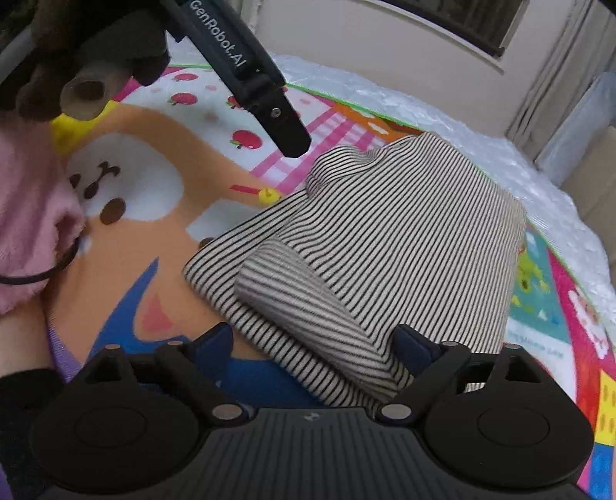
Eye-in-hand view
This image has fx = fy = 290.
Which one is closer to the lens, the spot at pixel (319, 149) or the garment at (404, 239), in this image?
The garment at (404, 239)
